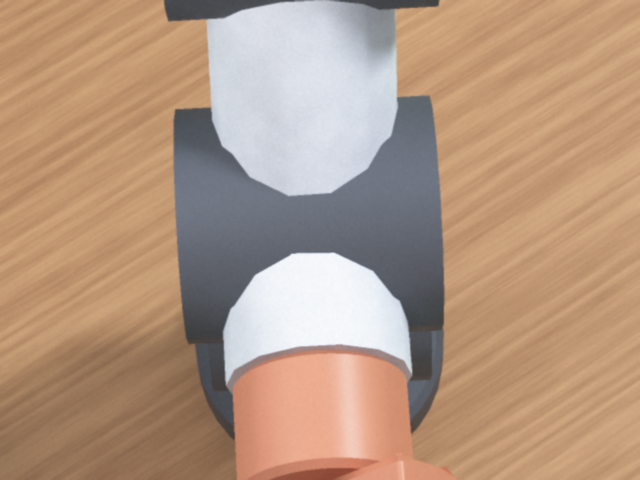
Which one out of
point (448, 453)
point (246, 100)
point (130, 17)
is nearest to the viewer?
point (246, 100)

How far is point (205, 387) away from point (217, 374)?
0.09 meters

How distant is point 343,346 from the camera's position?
101.6cm

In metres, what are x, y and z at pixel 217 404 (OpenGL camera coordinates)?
(-0.051, -0.082, -1.319)

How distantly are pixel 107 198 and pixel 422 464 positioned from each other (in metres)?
0.44

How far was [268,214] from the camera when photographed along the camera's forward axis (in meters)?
1.03

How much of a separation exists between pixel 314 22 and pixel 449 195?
408mm

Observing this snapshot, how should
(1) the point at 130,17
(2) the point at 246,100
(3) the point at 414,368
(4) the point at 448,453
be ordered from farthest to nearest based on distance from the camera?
(1) the point at 130,17
(4) the point at 448,453
(3) the point at 414,368
(2) the point at 246,100

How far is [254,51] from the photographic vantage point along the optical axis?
1.00m

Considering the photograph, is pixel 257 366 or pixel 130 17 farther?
pixel 130 17

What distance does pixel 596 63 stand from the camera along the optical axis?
1.42m

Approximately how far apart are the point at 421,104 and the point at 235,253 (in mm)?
98

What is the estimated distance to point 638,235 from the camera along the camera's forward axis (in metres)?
1.38

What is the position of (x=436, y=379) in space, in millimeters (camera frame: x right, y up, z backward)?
(58, -69, -1323)

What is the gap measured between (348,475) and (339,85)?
148mm

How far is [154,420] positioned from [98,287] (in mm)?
78

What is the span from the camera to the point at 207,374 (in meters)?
1.32

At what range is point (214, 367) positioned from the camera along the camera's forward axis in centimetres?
122.9

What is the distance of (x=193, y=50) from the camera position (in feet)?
4.67

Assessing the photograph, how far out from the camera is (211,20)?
3.350 feet

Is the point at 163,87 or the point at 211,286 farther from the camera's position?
the point at 163,87

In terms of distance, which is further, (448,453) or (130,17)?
(130,17)

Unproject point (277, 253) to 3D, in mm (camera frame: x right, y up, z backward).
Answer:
(-16, -5, -1029)
